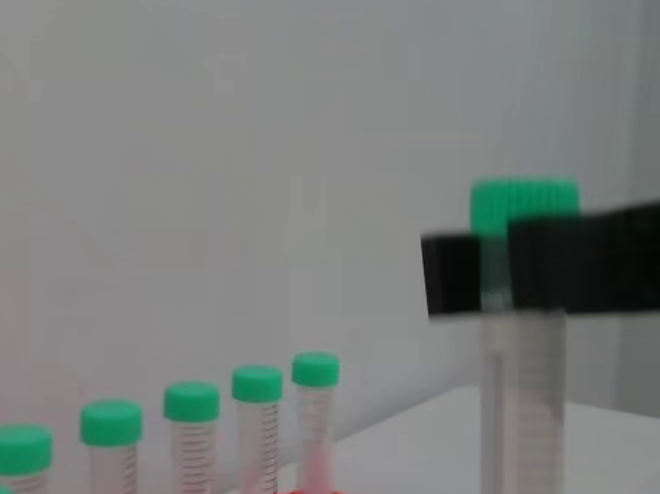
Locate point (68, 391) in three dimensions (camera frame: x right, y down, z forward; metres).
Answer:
(-0.124, 0.069, 0.424)

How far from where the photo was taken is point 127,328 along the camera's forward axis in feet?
1.480

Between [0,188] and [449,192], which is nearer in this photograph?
[0,188]

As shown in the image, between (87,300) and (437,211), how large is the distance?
1.096 feet

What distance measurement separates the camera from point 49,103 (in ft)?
1.330

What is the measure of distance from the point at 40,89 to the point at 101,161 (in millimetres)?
46

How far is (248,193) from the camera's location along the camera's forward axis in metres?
0.517

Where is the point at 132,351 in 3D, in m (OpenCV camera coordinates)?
(-0.100, 0.053, 0.454)

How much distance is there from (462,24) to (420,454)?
33.3cm

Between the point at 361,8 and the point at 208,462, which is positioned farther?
the point at 361,8

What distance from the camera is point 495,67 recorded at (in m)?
0.753

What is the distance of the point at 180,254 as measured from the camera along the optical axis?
477 millimetres

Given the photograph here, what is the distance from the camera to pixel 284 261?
54.7cm

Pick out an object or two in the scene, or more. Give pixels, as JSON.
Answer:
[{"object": "tube", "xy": [520, 421]}]

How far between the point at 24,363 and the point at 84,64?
5.57 inches

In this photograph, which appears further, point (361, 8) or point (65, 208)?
point (361, 8)

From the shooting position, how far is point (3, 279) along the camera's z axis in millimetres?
392

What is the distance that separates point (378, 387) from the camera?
0.641 m
